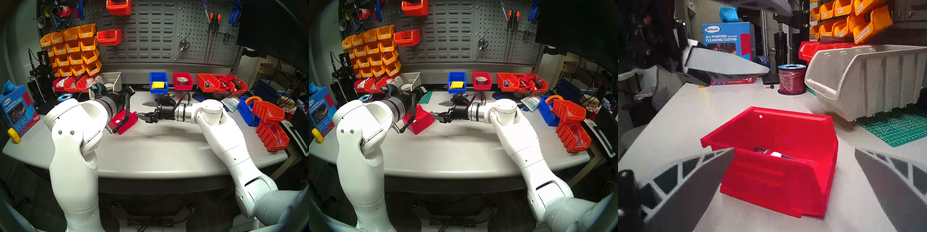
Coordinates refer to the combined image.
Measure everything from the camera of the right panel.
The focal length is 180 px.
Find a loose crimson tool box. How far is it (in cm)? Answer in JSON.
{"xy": [779, 161], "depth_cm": 16.2}
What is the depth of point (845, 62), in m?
0.43
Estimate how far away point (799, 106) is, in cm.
49.2
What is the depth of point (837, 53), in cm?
42.5
